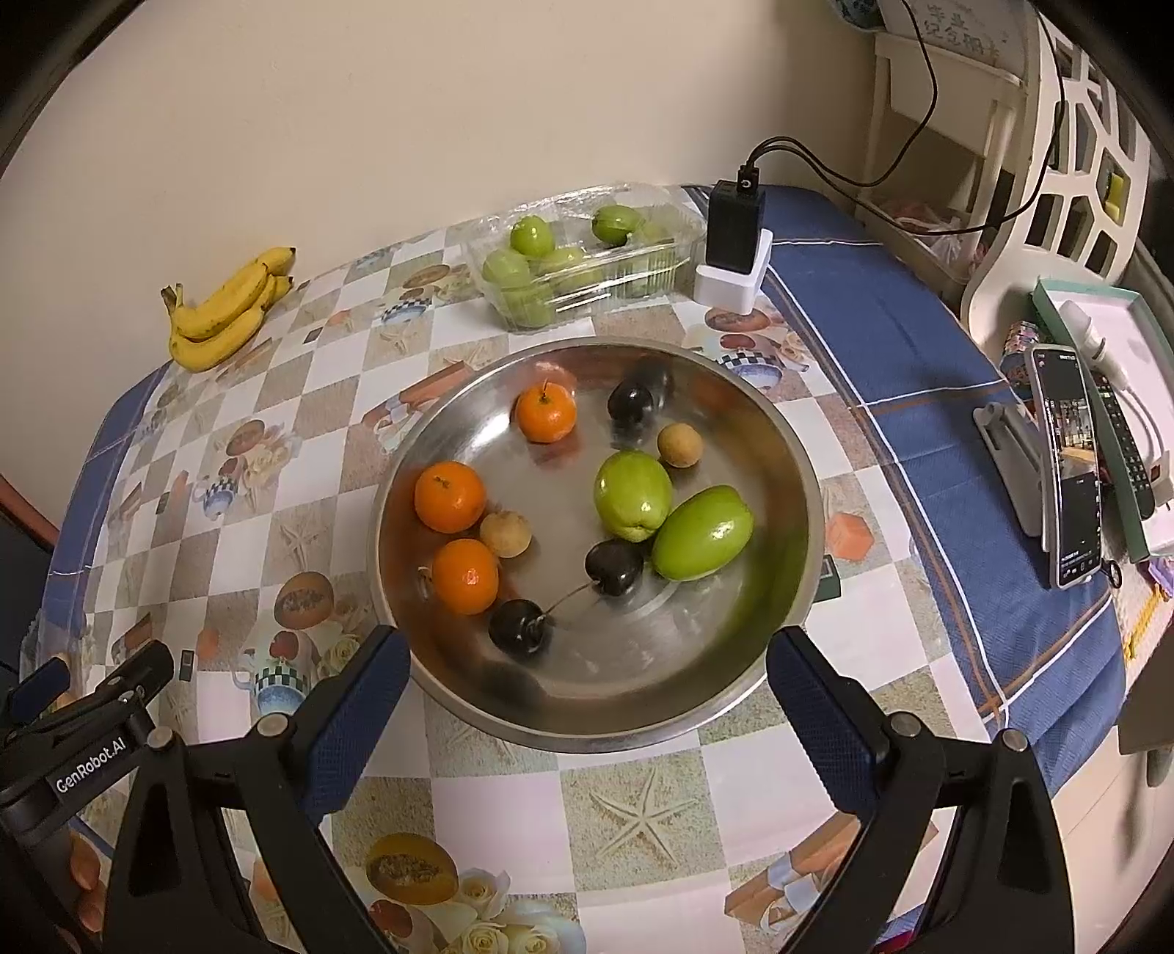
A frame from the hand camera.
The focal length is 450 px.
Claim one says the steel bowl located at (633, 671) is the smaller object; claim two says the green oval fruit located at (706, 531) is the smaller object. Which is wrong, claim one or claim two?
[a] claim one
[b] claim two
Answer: a
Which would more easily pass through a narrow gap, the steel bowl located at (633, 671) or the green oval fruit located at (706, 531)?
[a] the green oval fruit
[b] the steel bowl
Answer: a
